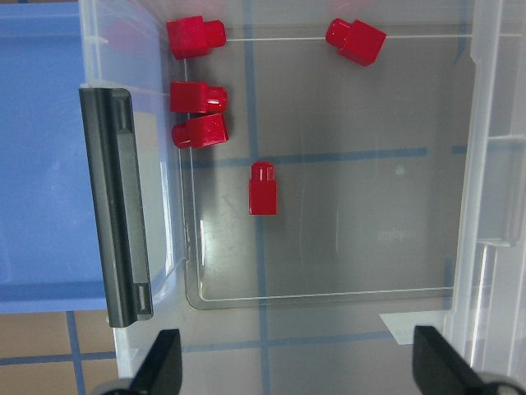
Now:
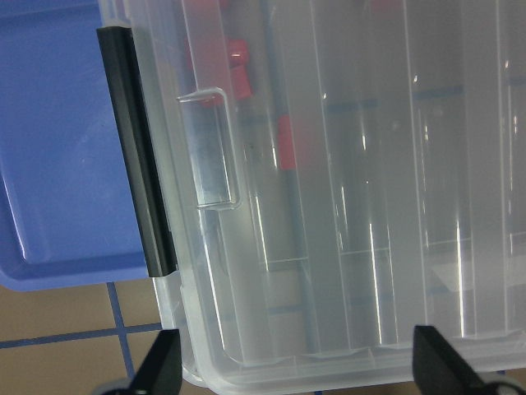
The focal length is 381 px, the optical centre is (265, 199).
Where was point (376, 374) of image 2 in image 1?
out of view
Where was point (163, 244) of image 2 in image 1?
[127, 296]
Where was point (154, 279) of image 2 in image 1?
[114, 329]
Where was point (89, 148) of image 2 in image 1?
[60, 175]
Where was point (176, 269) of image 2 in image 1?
[137, 319]
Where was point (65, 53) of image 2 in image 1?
[44, 79]
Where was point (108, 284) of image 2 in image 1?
[67, 312]
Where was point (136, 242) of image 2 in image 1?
[98, 272]
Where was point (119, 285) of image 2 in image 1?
[79, 313]
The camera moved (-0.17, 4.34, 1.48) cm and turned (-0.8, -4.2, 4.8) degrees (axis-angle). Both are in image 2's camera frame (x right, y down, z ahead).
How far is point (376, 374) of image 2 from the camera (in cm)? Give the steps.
In image 1: out of view, so can't triangulate
Depth by eye ≈ 29.1 cm
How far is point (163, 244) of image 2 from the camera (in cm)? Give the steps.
In image 1: (127, 296)
Lens distortion: small
Corrected for the turn = (127, 296) rotated by (0.8, 4.2, -4.8) degrees = (166, 298)
Disparity in y = 298 − 244 = 54 px
Pixels from centre = 298 − 199 = 99 px
Depth = (focal length × move down − pixels from centre × move ahead) ÷ disparity = (381 × 4.34 − 99 × 1.48) ÷ 54 = (1653.54 − 146.52) ÷ 54 = 1507.02 ÷ 54 = 27.9 cm
